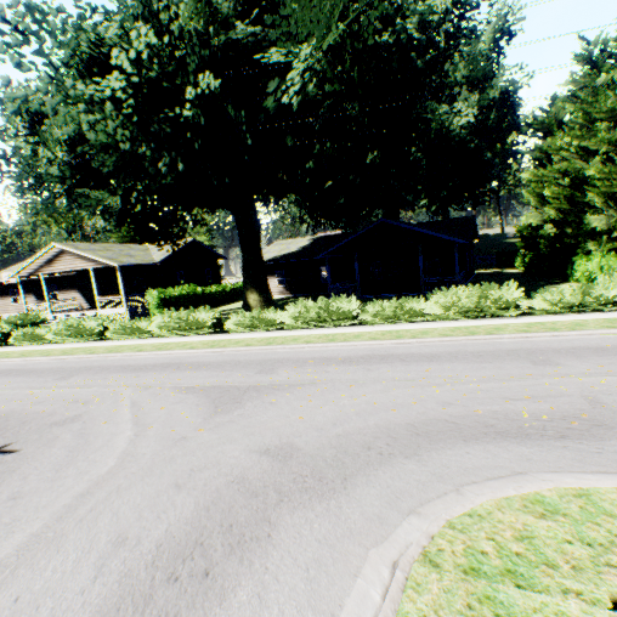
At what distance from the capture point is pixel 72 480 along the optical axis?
6.86 metres

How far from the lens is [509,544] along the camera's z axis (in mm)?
3928

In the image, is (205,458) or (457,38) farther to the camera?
(457,38)

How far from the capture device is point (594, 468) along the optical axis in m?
5.18

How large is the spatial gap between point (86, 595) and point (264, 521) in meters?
2.00

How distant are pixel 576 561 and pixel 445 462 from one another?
7.53ft

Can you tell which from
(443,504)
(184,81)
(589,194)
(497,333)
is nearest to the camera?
(443,504)

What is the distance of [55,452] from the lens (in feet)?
26.7

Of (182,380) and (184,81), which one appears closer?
(182,380)

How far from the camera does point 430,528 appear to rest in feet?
14.2

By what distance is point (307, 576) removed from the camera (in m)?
4.02

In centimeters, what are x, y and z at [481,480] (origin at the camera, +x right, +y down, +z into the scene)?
(246, 244, 524)

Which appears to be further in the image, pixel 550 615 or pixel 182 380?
pixel 182 380

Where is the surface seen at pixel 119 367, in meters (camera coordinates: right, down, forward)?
(-7.29, 2.35, 15.57)

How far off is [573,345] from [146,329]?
1967 centimetres

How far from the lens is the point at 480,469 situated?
5499 millimetres

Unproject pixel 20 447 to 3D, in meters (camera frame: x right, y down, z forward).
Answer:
(-6.14, 3.01, 8.64)

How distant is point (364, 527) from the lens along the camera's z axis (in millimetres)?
4629

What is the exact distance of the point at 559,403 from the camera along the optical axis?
290 inches

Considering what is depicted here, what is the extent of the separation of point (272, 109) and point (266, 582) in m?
18.5

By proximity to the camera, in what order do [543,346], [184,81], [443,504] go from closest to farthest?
[443,504] < [543,346] < [184,81]

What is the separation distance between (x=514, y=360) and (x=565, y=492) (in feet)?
21.2

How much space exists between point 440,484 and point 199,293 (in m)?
32.8
